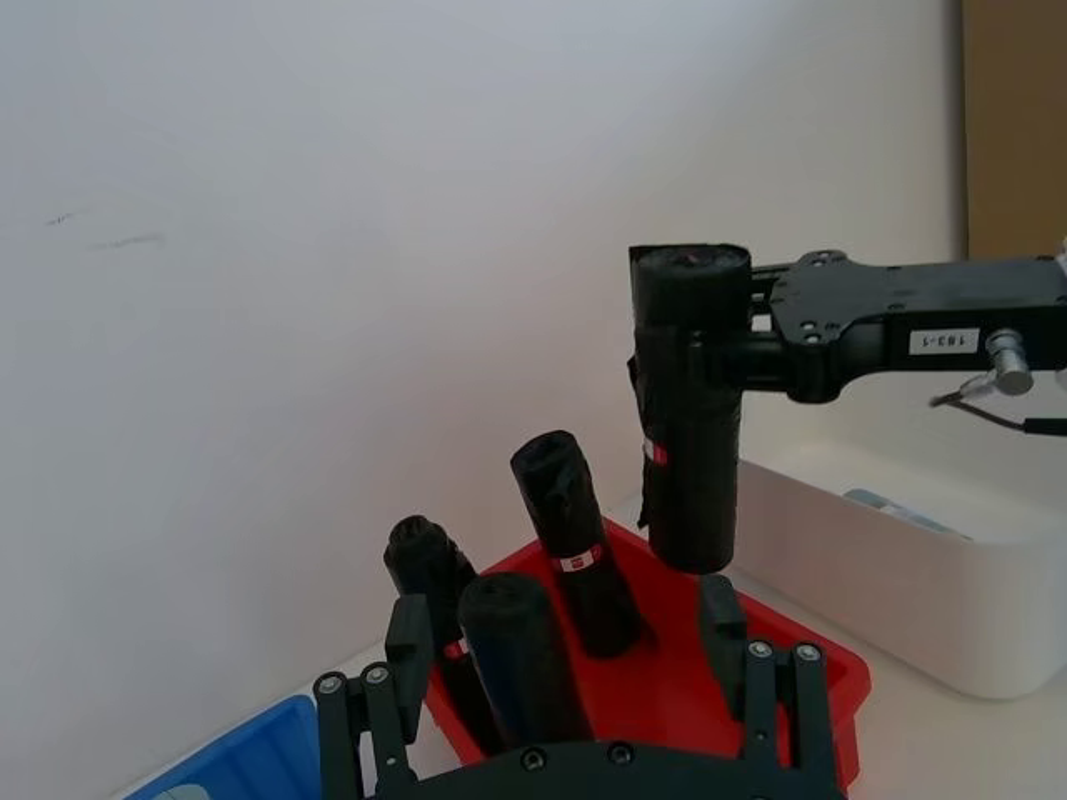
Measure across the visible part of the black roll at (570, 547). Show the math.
Real size ≈ 3.8 cm
Opposite edges: (548, 556), (604, 535)
Size in the image = sqrt((604 - 548)^2 + (556 - 535)^2) = 60 px
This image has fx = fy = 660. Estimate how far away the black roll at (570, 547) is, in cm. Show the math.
Depth = focal length * real size / size in the image = 660 * 3.8 / 60 = 41.8 cm
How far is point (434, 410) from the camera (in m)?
0.54
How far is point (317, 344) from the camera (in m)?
0.48
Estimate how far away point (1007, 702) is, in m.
0.35
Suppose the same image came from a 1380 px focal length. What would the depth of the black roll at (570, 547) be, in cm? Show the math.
Depth = focal length * real size / size in the image = 1380 * 3.8 / 60 = 87.4 cm
